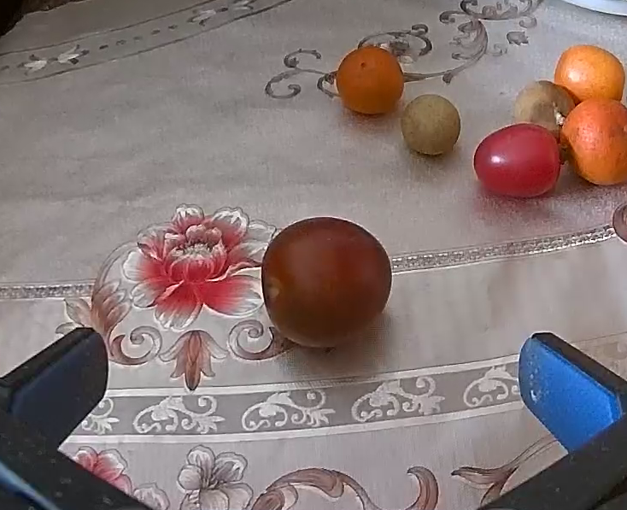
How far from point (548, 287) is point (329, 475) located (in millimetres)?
103

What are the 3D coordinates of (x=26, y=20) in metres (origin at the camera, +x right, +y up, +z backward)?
(-0.190, 0.151, -0.368)

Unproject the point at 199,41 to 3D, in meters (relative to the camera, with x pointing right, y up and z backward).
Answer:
(-0.064, 0.118, -0.334)

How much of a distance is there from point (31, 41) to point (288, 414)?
0.948 ft

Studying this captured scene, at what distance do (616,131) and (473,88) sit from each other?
8.3 cm

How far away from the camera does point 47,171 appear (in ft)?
0.920

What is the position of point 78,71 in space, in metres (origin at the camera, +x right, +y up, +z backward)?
(-0.132, 0.100, -0.327)

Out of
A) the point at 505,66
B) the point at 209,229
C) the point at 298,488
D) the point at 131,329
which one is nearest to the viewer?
the point at 298,488

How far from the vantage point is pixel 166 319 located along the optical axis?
0.229m

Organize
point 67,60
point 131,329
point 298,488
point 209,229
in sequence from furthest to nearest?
point 67,60 > point 209,229 > point 131,329 > point 298,488

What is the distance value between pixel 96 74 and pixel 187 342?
0.180 m

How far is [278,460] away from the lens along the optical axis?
0.194m

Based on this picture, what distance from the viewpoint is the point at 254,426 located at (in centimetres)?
20.2

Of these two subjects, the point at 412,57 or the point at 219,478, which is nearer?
the point at 219,478

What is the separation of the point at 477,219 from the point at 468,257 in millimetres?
19

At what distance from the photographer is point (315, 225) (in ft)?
0.663

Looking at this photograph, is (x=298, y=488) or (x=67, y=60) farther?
(x=67, y=60)

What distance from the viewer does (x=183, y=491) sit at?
0.189 meters

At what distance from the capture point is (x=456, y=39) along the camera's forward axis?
314 millimetres

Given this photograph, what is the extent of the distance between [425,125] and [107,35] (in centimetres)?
20.8

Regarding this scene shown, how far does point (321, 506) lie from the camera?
0.184 m

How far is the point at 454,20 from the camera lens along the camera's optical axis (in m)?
0.325

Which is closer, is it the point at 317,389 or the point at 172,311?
the point at 317,389
